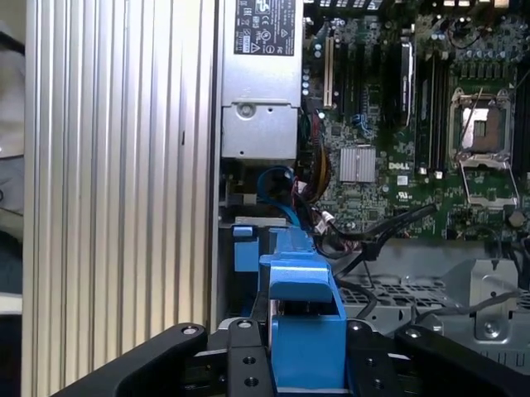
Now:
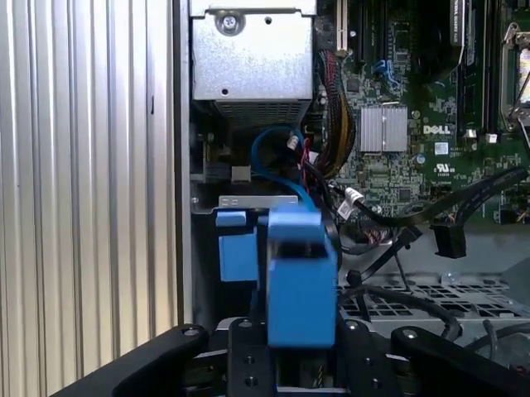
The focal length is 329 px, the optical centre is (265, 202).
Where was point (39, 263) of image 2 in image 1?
[92, 256]
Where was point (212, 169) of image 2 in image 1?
[231, 199]
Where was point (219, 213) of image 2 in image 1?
[235, 228]
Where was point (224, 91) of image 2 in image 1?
[241, 152]
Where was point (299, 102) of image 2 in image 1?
[288, 159]
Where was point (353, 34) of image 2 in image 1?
[336, 94]
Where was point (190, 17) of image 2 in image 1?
[222, 106]
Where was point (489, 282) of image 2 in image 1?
[438, 284]
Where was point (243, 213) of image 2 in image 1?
[250, 228]
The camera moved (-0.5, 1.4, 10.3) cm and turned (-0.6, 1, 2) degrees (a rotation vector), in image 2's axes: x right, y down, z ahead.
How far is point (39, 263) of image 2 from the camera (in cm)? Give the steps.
In image 1: (92, 256)
Lens distortion: small
With the camera's turn undone = (92, 256) rotated by (0.6, -1, -2) degrees = (87, 259)
Shift in x = 87 - 39 = 48 px
Pixels from centre = 87 - 265 = -178 px
Depth = (focal length × move right - pixels from centre × move ahead) / shift = (329 × (-0.5) - (-178) × 10.3) / 48 = (-164.5 - (-1833.4)) / 48 = 1668.9 / 48 = 34.8 cm
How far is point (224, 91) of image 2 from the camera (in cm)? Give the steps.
In image 1: (241, 152)
Lens distortion: small
With the camera's turn undone = (241, 152) rotated by (0.6, -1, -2) degrees = (233, 149)
Shift in y = 149 - 91 = 58 px
Pixels from centre = 149 - 202 = -53 px
Depth = (focal length × move down - pixels from centre × move ahead) / shift = (329 × 1.4 - (-53) × 10.3) / 58 = (460.6 - (-545.9)) / 58 = 1006.5 / 58 = 17.4 cm
